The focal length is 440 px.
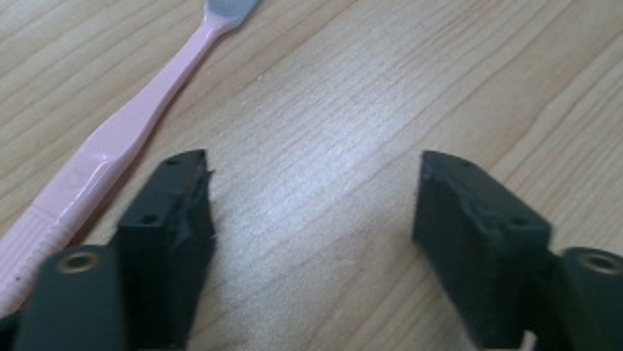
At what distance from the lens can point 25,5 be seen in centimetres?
13.7

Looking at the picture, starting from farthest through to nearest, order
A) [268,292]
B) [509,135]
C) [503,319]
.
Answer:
[509,135]
[268,292]
[503,319]

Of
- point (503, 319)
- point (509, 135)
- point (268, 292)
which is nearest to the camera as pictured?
point (503, 319)

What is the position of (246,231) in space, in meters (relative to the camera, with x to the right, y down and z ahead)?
(-0.016, 0.014, 0.110)

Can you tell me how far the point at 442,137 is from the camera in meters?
0.128

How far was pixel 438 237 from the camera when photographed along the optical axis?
9.1 centimetres

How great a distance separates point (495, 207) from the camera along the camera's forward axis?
0.078m

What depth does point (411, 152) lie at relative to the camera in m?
0.125

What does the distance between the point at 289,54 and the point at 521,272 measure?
0.093m

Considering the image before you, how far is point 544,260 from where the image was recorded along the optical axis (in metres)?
0.074

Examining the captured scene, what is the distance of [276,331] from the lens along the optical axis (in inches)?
3.93

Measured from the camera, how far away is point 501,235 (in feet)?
0.240

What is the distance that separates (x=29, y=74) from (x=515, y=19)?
0.506 feet

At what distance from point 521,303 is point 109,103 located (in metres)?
0.113

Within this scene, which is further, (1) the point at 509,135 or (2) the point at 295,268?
(1) the point at 509,135

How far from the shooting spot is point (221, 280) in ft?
0.341

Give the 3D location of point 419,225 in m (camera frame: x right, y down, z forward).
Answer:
(0.026, 0.012, 0.110)

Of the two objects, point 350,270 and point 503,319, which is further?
point 350,270

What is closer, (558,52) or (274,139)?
(274,139)

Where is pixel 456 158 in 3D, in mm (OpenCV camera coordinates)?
(31, -4, 97)

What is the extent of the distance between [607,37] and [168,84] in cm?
14.2

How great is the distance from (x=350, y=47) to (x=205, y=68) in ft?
0.148

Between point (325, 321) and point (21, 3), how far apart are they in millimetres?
136
